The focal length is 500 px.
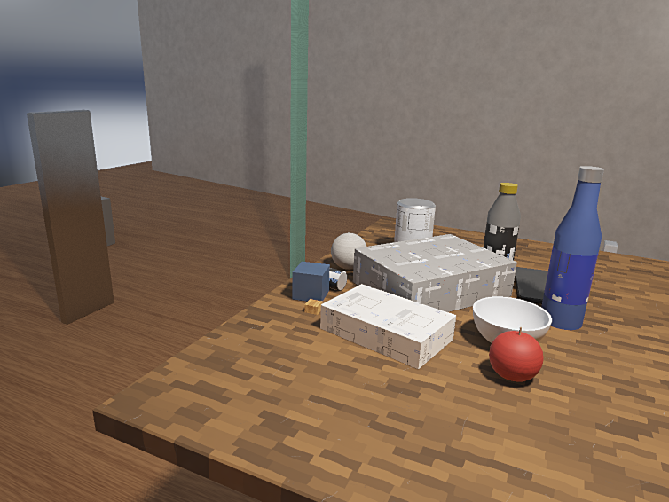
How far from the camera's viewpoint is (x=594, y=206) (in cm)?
67.7

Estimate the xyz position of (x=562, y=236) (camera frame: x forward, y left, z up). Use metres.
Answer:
(0.695, -0.318, 0.020)

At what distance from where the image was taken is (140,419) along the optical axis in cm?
51.0

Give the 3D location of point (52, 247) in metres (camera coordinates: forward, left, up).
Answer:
(2.101, 1.175, 0.016)

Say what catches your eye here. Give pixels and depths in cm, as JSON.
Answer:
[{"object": "ball", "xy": [346, 249], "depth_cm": 88.3}, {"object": "can", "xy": [413, 219], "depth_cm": 94.3}, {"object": "bottle", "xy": [575, 254], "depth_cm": 68.7}, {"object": "phone", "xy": [531, 284], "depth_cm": 86.1}]

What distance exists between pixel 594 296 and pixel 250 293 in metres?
1.967

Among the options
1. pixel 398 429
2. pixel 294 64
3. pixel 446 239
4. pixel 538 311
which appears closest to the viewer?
pixel 398 429

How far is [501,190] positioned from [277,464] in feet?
1.966

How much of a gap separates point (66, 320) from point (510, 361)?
84.64 inches

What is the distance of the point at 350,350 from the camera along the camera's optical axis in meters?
0.649

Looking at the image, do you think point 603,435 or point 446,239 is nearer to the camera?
point 603,435

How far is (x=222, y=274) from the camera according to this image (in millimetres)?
2821

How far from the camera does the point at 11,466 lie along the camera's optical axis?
4.700 feet

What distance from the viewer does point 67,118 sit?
205.0cm

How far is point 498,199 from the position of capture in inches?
33.87

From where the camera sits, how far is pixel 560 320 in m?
0.721

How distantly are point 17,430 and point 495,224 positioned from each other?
1575 millimetres

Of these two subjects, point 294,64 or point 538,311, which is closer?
point 538,311
